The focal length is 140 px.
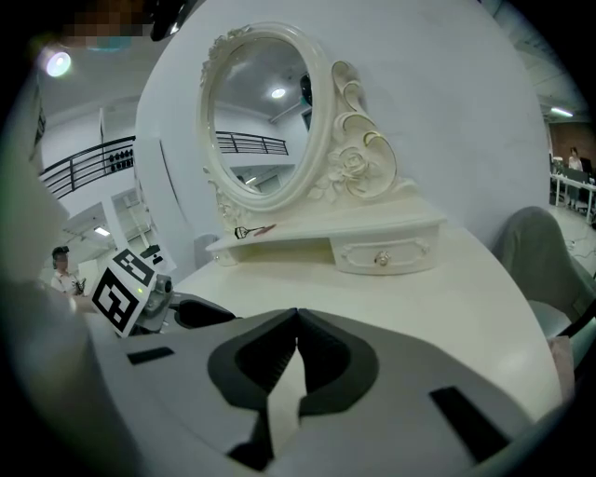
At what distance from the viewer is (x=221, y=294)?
323 millimetres

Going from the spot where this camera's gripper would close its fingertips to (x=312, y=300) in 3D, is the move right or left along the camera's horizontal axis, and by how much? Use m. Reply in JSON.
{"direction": "right", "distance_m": 0.028}

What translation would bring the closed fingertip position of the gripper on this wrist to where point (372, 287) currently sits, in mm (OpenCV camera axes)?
(121, 22, 92)

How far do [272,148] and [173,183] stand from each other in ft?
14.76

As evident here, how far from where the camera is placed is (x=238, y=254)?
48.5 centimetres

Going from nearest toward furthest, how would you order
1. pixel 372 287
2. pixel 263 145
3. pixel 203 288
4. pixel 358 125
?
pixel 372 287, pixel 358 125, pixel 203 288, pixel 263 145

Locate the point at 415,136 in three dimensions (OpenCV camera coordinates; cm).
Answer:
(24.5, -21.7, 20.6)

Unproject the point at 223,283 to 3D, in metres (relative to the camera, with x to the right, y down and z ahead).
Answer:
(-0.225, 0.132, 0.378)

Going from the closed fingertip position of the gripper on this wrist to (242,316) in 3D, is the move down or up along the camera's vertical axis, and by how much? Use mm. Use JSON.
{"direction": "down", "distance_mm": 90}

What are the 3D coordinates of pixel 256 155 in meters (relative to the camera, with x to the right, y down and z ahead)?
(-1.404, -2.730, 4.055)

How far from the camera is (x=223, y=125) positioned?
128.93 inches

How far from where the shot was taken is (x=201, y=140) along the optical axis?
0.44 metres

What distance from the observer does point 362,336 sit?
0.06 m

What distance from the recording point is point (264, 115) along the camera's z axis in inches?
159.70

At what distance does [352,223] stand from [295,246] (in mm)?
238

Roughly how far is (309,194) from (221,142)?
15.776 feet

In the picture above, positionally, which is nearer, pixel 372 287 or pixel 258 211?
pixel 372 287

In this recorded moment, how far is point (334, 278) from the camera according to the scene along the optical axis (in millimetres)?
254

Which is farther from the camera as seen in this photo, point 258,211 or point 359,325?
point 258,211

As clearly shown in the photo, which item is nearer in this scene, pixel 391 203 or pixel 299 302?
pixel 299 302

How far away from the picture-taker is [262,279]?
333 mm

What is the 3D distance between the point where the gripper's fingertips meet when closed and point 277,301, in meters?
0.15

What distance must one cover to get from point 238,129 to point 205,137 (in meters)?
4.71

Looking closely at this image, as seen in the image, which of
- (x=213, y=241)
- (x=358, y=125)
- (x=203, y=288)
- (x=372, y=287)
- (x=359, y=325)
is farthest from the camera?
(x=213, y=241)

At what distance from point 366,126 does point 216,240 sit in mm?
895

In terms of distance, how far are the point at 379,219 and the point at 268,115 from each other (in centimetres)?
612.2

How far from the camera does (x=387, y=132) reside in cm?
23.0
